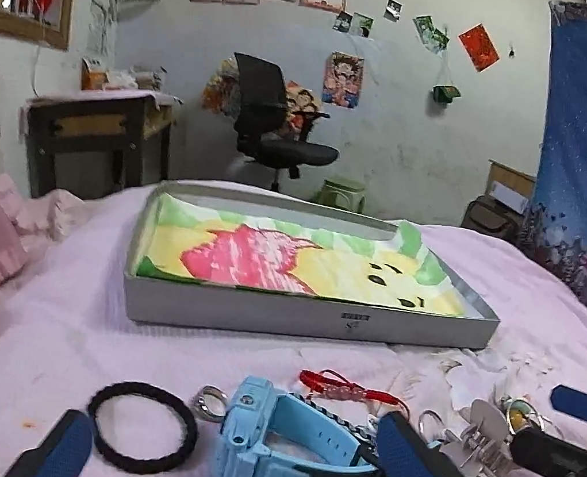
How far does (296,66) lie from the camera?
2065mm

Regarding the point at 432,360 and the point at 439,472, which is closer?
the point at 439,472

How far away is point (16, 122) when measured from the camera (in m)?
0.757

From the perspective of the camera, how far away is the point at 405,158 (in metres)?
2.446

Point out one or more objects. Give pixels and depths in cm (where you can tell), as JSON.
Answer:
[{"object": "desk", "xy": [95, 139], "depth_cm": 91.5}, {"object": "office chair", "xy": [275, 127], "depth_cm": 208.1}, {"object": "black hair tie", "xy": [141, 434]}, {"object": "shallow grey box", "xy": [298, 324], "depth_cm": 24.6}, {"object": "red string bracelet", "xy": [344, 388]}, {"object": "light blue watch", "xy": [275, 448]}]

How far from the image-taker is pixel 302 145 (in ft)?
6.408

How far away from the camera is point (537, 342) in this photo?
1.191 feet

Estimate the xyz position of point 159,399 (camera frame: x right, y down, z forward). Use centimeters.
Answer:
(-6.7, 8.0, 15.6)

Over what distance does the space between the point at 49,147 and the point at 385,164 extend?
2.088 m

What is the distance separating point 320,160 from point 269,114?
15.01 inches

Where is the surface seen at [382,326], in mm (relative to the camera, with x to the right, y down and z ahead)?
(71, 66, 266)

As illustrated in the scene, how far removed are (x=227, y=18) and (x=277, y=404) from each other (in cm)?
225.9

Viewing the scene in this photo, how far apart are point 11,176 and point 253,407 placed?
1028 mm

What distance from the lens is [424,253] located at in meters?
0.464

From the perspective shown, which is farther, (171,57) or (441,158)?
(441,158)

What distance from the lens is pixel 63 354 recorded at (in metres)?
0.166

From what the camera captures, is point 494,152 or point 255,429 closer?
point 255,429

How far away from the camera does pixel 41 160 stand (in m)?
0.876
